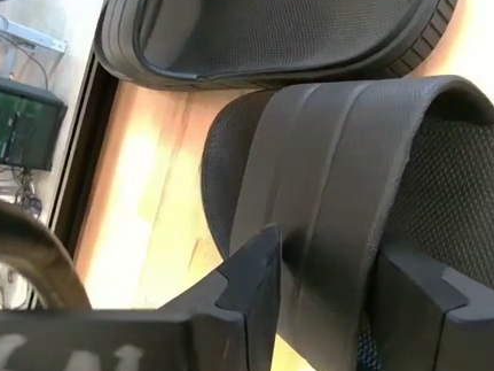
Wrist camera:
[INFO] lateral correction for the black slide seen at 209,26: Left by 5.3 cm
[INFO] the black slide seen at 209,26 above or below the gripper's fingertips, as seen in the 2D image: Above
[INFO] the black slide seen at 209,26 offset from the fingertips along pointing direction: 12.0 cm
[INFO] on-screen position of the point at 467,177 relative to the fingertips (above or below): Above
